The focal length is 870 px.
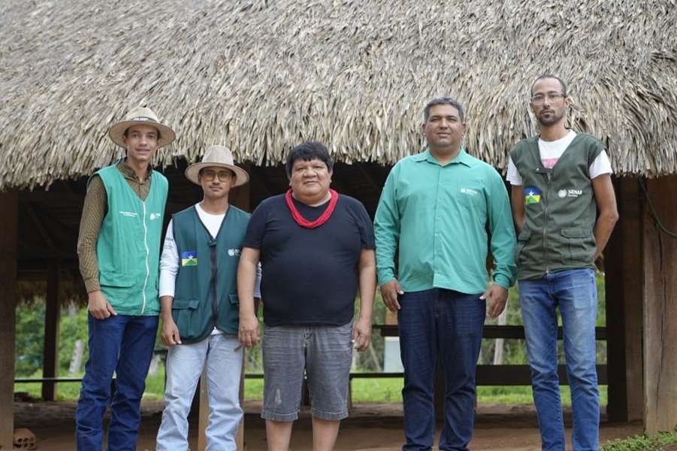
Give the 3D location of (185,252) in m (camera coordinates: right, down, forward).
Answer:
(-0.72, 0.12, 4.05)

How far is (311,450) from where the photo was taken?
19.3ft

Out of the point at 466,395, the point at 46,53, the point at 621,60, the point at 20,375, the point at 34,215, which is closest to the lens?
the point at 466,395

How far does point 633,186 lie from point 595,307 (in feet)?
10.0

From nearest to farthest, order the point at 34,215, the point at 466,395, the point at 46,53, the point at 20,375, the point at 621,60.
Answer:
1. the point at 466,395
2. the point at 621,60
3. the point at 46,53
4. the point at 34,215
5. the point at 20,375

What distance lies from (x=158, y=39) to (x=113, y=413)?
3237 mm

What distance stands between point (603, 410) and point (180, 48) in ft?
18.9

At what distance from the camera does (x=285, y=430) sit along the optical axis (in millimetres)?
3852

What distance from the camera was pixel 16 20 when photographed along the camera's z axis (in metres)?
7.48

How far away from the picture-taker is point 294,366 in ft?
12.5

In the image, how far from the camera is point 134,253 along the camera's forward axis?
402 cm

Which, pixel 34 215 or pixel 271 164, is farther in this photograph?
pixel 34 215

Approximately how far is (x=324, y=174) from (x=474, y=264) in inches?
31.1

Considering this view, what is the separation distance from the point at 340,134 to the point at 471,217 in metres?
1.52

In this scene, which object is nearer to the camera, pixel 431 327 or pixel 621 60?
pixel 431 327

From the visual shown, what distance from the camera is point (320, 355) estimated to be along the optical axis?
379 cm

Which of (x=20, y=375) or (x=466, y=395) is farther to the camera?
(x=20, y=375)

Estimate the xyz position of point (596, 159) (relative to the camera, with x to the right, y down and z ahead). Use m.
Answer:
(1.16, -0.30, 3.91)

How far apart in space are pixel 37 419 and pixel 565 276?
6383mm

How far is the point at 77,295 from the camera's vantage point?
39.3 ft

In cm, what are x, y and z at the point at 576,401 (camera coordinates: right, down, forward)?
(105, 78, 384)

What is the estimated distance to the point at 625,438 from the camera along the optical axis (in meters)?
5.71

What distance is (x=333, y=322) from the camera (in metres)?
3.79
